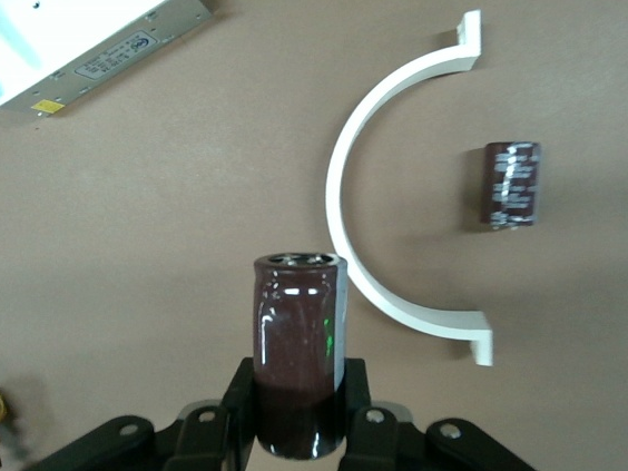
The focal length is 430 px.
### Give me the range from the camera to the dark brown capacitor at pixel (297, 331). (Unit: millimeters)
130 millimeters

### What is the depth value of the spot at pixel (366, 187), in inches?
10.5 inches

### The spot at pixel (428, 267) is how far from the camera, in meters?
0.270 meters

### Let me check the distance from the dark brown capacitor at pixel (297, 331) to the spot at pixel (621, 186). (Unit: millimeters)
233 millimeters

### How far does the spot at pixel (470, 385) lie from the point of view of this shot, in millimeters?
277 millimeters

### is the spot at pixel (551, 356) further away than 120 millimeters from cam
yes

